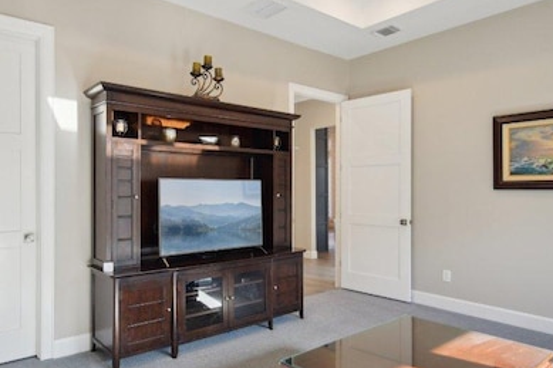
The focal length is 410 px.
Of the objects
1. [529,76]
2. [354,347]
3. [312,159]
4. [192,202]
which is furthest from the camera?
[312,159]

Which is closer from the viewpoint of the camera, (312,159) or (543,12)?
(543,12)

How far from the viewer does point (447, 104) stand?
4587 mm

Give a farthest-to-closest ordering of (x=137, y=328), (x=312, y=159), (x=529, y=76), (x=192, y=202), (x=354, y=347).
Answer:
(x=312, y=159)
(x=529, y=76)
(x=192, y=202)
(x=137, y=328)
(x=354, y=347)

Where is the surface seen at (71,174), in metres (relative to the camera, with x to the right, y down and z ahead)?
(-1.58, -0.07, 3.06)

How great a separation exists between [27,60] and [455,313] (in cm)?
451

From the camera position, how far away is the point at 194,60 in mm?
3908

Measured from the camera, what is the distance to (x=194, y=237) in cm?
342

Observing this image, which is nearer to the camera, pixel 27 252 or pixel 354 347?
pixel 354 347

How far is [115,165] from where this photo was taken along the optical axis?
2970 millimetres

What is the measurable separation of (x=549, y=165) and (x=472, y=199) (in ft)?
2.36

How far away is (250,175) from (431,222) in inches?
80.6

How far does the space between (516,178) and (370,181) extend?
59.2 inches

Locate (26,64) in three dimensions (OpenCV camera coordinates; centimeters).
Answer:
(-184, -88, 292)

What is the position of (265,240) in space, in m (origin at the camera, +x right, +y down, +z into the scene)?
(-0.13, 0.57, 4.10)

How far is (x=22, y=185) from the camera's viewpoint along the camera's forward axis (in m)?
2.89

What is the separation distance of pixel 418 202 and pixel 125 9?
3.55m

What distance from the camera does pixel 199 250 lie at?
3.45 m

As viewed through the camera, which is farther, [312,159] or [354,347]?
[312,159]

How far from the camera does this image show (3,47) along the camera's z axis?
2.81 meters

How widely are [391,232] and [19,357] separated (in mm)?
3850

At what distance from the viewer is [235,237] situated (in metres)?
3.73

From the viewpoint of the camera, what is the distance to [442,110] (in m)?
4.62
